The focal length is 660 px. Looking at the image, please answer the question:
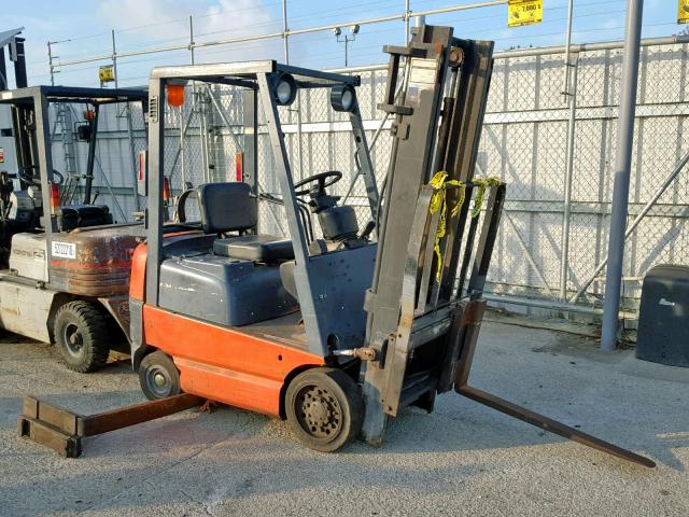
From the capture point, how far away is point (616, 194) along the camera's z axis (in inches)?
263

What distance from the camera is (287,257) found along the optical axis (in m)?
5.07

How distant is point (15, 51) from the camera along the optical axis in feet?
32.4

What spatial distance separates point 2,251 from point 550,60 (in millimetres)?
6594

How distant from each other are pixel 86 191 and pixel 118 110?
4697 mm

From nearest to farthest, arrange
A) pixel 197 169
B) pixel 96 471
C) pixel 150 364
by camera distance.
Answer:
pixel 96 471 < pixel 150 364 < pixel 197 169

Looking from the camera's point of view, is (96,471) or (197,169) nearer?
(96,471)

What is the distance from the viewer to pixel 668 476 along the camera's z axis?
4.12 metres

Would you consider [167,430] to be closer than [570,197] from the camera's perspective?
Yes

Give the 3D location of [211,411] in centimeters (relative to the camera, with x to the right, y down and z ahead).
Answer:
(-102, 118, 509)

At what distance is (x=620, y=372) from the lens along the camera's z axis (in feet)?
20.4

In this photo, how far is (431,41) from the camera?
388 cm

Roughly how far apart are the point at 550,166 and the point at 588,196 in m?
0.58

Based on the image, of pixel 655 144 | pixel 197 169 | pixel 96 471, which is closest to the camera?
pixel 96 471

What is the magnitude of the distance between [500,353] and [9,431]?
4.52 metres

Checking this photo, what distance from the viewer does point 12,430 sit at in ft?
15.9

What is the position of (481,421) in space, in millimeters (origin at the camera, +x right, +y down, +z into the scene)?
(1033, 1227, 4973)

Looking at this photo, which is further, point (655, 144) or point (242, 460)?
point (655, 144)

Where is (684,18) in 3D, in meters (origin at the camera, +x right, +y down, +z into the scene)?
(3.55, -2.51, 6.91)

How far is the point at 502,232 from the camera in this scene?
27.8 feet

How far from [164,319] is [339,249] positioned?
1.42m

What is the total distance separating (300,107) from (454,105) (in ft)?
19.2

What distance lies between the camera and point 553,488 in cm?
396
